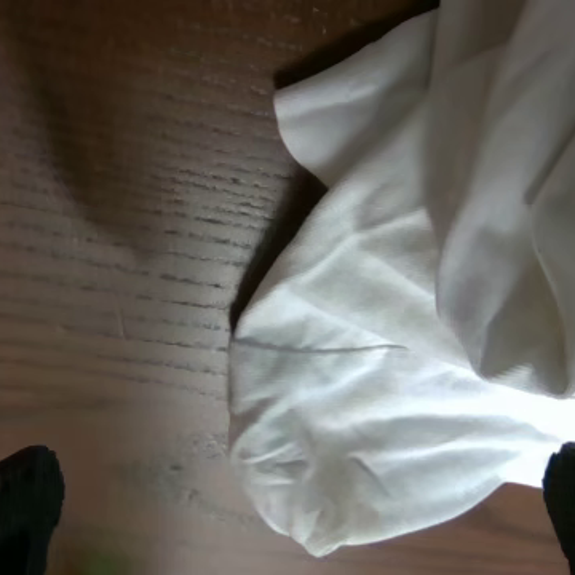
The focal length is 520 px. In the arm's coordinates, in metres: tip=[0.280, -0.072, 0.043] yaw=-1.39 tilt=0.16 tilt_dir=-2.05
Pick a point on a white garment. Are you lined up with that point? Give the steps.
White garment: pixel (534, 293)
Going straight down, the gripper lands at: (281, 330)
Gap right in the picture: about 0.042 m
Gap up in the picture: about 0.031 m
Picture right, in the arm's axes = (cos(yaw), sin(yaw)) = (cos(-1.39), sin(-1.39)) = (0.180, -0.984)
Picture up, in the arm's axes = (-sin(yaw), cos(yaw)) = (0.984, 0.180)
Move = gap right * picture right + gap up * picture up = 0.042 * (0.180, -0.984) + 0.031 * (0.984, 0.180) = (0.038, -0.036) m
New position = tip + move = (0.280, -0.072) + (0.038, -0.036) = (0.318, -0.108) m
Distance to move = sqrt(0.038^2 + (-0.036)^2) = 0.052 m
Lined up (within 0.02 m)? 0.052 >= 0.02, so no
